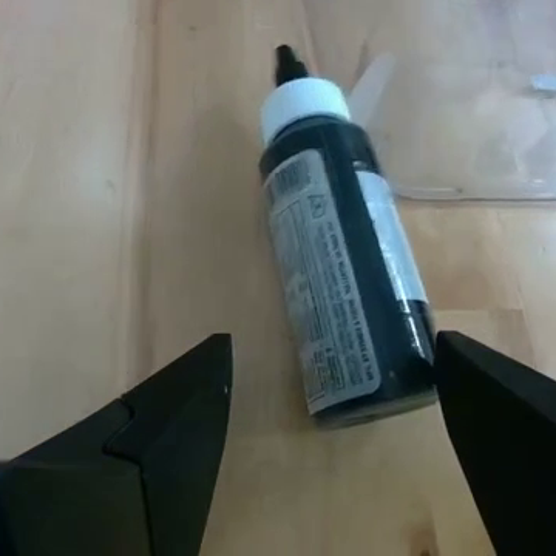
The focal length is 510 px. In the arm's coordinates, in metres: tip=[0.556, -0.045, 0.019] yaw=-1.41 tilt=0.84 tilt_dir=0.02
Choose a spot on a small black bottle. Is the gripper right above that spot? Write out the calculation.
Small black bottle: at (346, 301)
Where the gripper would land: (346, 360)
Gap right in the image ≈ 0.000 m
Gap up in the image ≈ 0.012 m
Image right, in the arm's axes = (cos(yaw), sin(yaw)) = (cos(-1.41), sin(-1.41)) = (0.160, -0.987)
Image up, in the arm's axes = (-sin(yaw), cos(yaw)) = (0.987, 0.160)
Move = gap right · image right + gap up · image up = 0.000 · (0.160, -0.987) + 0.012 · (0.987, 0.160) = (0.012, 0.002) m
Goal = tip + move = (0.556, -0.045) + (0.012, 0.002) = (0.568, -0.043) m
Length of the move = √(0.012² + 0.002²) = 0.012 m
Lined up (within 0.02 m)? 0.012 < 0.02, so yes
